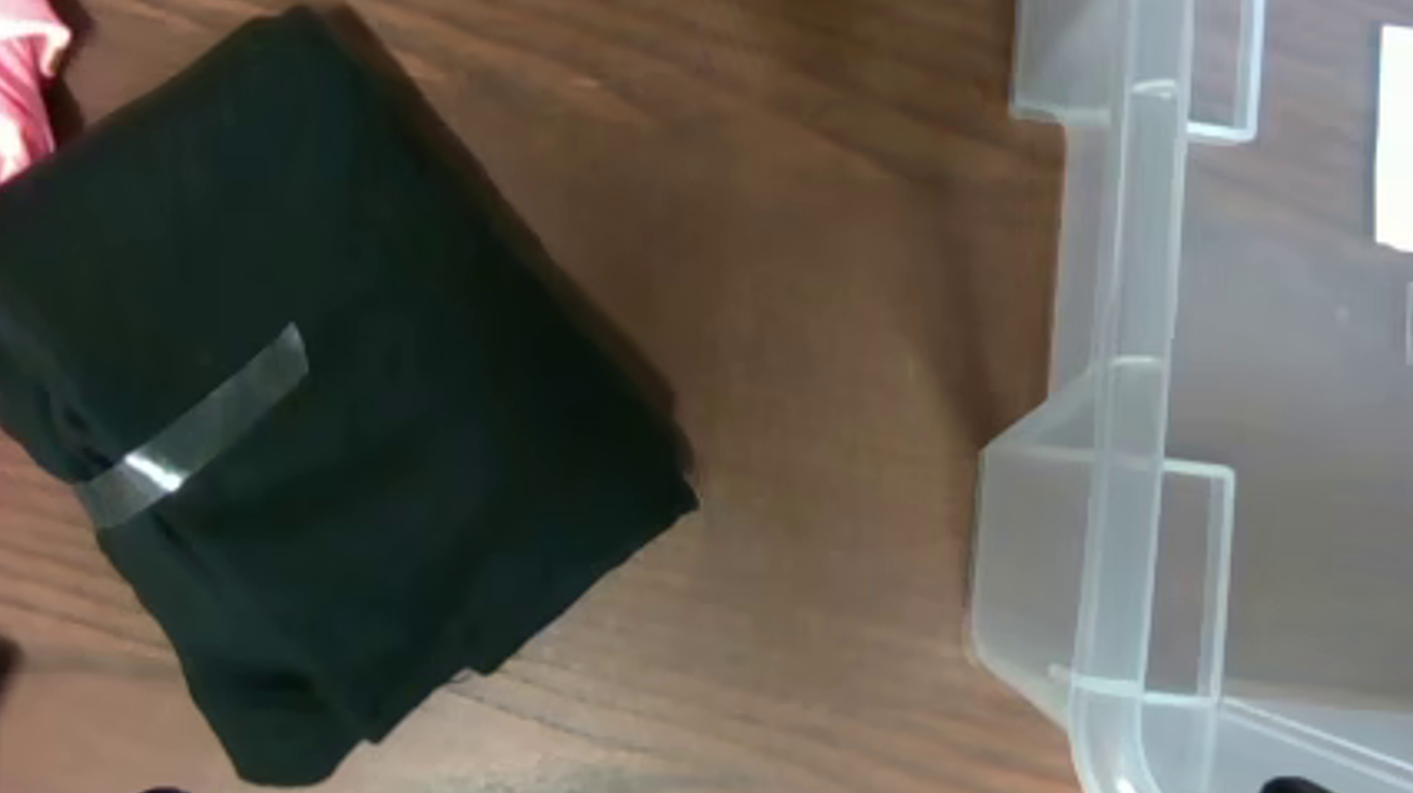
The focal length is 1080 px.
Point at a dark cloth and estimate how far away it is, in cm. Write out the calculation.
Position in the image: (449, 479)
Endpoints: (113, 119), (499, 662)
Size in pixels = √((499 − 113)² + (662 − 119)²) = 666 px
Actual size ≈ 16.9 cm
Depth = focal length × actual size ÷ size in pixels = 1080 × 16.9 ÷ 666 = 27.4 cm
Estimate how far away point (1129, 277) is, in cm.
19.2
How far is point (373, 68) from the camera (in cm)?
32.0
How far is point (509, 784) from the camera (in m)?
0.305
